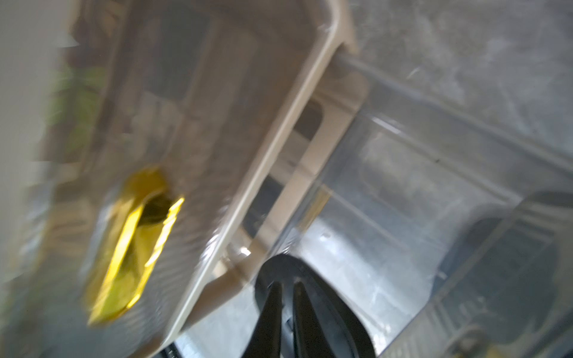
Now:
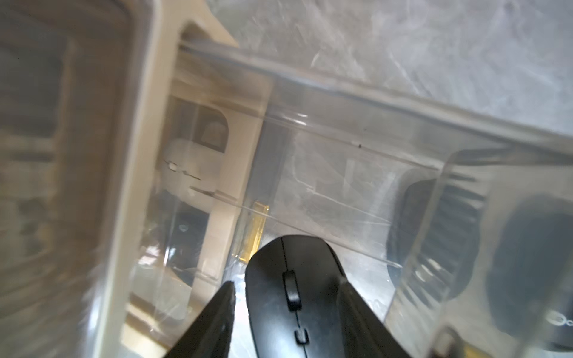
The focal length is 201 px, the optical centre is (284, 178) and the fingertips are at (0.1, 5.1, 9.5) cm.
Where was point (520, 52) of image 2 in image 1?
out of view
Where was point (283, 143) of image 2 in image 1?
[357, 143]
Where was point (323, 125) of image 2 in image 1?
[406, 135]
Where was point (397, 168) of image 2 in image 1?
[470, 195]
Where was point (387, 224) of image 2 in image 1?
[445, 249]
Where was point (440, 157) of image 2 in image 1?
[521, 192]
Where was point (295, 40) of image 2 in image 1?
[397, 51]
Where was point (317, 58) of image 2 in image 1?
[416, 72]
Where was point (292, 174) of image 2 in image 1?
[358, 174]
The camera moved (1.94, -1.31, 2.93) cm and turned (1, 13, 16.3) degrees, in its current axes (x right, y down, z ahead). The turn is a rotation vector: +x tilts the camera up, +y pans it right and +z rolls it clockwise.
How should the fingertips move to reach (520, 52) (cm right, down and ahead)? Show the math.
Same point in image 1: out of view, so can't triangulate
Estimated depth ≈ 16.0 cm
Right of the camera ≈ 18.8 cm
Down from the camera ≈ -9.4 cm
Offset = (right, down, depth) − fingertips = (18.8, -9.4, 16.0) − (0.1, 5.1, 9.5) = (18.7, -14.5, 6.5) cm
Is that point where the fingertips would close? no
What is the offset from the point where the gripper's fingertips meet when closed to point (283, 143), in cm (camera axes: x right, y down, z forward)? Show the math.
Same point in image 1: (357, 143)
Lens distortion: small, but non-square pixels can throw off triangulation
Estimated depth ≈ 21.2 cm
Right of the camera ≈ -0.2 cm
Down from the camera ≈ -3.5 cm
Offset = (right, down, depth) − fingertips = (-0.2, -3.5, 21.2) − (0.1, 5.1, 9.5) = (-0.3, -8.6, 11.7) cm
Is that point where the fingertips would close? no
